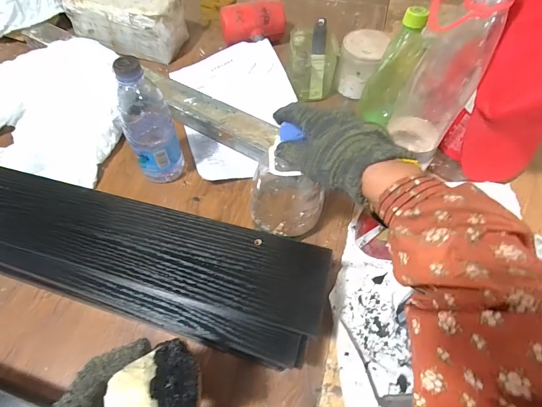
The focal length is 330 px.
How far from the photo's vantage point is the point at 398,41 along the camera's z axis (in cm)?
48.3

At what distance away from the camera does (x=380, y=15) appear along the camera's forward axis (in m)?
0.772

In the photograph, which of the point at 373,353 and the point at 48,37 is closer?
the point at 373,353

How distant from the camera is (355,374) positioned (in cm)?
36.5

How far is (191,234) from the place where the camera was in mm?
371

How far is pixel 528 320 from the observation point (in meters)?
0.186

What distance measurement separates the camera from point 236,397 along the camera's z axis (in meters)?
0.360

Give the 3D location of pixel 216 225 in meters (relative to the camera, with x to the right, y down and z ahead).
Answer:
(-0.065, 0.027, 0.379)

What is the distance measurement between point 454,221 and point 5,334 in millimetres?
513

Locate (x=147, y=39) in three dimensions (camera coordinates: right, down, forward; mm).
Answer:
(-236, -310, 606)

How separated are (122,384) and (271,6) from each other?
668 millimetres

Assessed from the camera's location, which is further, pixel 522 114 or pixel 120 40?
pixel 120 40

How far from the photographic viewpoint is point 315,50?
23.20 inches

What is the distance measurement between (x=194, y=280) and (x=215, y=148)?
0.268 metres

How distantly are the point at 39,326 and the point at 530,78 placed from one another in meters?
0.625

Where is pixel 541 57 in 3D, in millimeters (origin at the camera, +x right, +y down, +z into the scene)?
(255, -138, 339)

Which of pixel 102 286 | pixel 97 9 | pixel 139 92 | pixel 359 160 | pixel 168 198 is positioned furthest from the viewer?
pixel 97 9

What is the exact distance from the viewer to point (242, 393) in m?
0.362

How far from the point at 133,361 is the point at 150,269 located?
0.111m

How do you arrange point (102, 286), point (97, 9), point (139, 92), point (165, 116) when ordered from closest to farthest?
point (102, 286) → point (139, 92) → point (165, 116) → point (97, 9)

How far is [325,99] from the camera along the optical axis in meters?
0.624

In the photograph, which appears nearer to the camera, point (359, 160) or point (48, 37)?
point (359, 160)

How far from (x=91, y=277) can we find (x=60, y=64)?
0.412 meters
